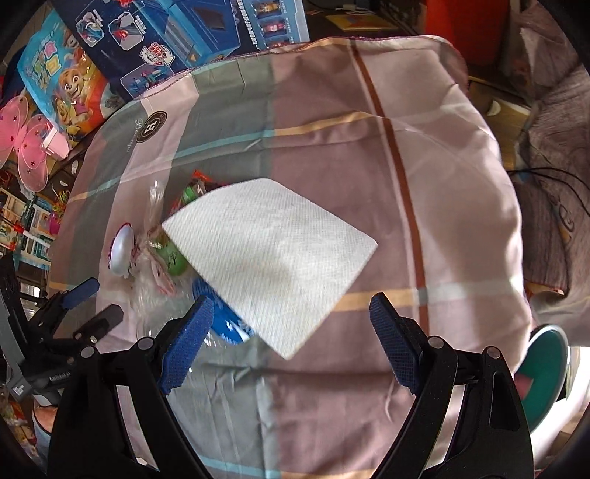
the white napkin at (273, 258) vs the point at (239, 363) farther: point at (239, 363)
depth of the point at (231, 355) (centimetres): 19.5
Distance (the white napkin at (273, 258), the point at (231, 355)) (centimetres): 11.7
estimated depth of the point at (245, 88) (centimetres): 31.8
